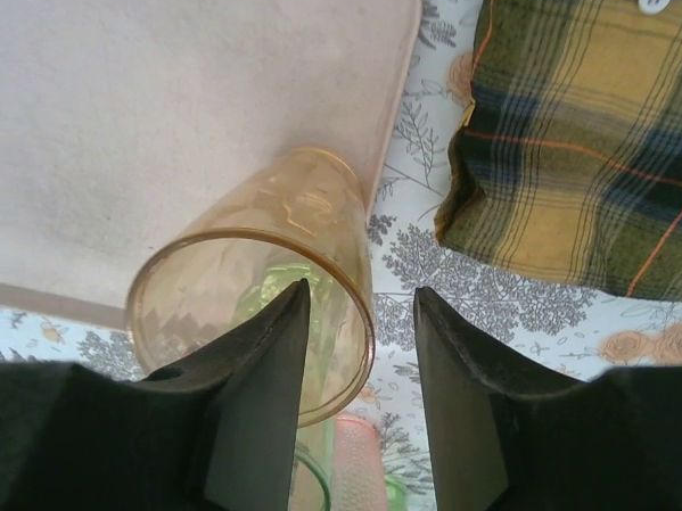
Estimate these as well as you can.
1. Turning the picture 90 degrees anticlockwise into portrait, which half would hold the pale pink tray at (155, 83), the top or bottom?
bottom
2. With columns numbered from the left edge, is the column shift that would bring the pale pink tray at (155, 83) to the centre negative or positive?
positive
